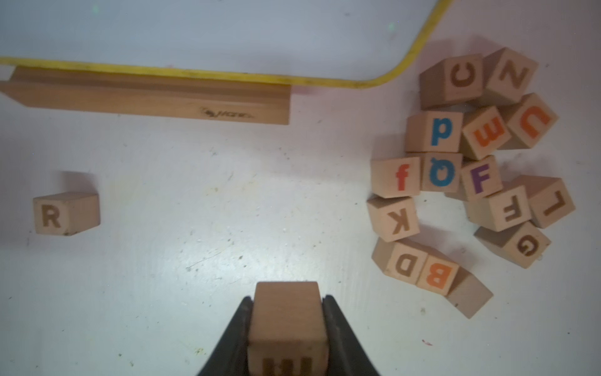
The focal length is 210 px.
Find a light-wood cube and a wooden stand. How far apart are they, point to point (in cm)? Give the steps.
Light-wood cube: pixel (289, 347), depth ≈ 7.1 cm
Wooden stand: pixel (174, 97), depth ≈ 13.9 cm
Offset across the image ≈ 13.1 cm
Depth offset = 13.9 - 7.1 = 6.8 cm
Distance = sqrt(offset across the image^2 + depth offset^2) = sqrt(13.1^2 + 6.8^2) = 14.8 cm
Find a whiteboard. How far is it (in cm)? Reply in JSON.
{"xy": [336, 39], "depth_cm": 12.0}
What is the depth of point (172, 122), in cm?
19.7
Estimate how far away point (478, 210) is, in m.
0.19
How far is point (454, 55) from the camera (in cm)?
18.9
